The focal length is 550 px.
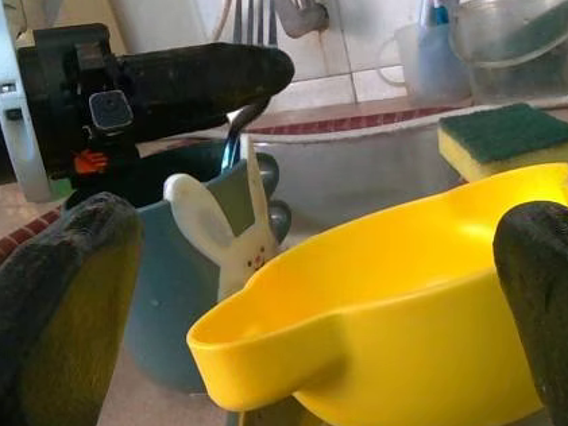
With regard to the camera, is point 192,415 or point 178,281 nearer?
point 178,281

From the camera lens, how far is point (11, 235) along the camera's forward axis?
525 mm

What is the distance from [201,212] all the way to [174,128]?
3.9 cm

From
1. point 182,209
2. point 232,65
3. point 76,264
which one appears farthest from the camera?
point 232,65

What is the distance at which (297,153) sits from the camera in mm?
619

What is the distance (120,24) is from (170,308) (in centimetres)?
66.8

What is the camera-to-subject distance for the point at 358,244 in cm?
22.2

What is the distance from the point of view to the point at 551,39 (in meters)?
0.440

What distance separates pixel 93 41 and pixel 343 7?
0.476 meters

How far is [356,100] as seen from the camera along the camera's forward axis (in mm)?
662

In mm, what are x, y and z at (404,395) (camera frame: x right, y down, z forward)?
(29, 44, 132)

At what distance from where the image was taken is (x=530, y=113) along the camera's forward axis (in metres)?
0.386

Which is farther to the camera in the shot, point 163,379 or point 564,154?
point 564,154

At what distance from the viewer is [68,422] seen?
0.069 meters

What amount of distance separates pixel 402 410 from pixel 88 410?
0.084 metres

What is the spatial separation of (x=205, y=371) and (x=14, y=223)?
0.500m

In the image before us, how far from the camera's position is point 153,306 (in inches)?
8.23

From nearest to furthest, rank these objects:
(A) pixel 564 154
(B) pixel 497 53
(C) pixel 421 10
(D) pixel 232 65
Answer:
1. (D) pixel 232 65
2. (A) pixel 564 154
3. (B) pixel 497 53
4. (C) pixel 421 10

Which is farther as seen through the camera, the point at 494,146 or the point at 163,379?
the point at 494,146

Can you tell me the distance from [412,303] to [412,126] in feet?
1.425

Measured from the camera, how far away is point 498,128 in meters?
0.382

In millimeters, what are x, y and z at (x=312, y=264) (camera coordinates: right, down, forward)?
(11, 20, 214)

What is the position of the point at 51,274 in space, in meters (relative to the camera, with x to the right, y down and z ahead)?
(-0.029, 0.008, 0.068)
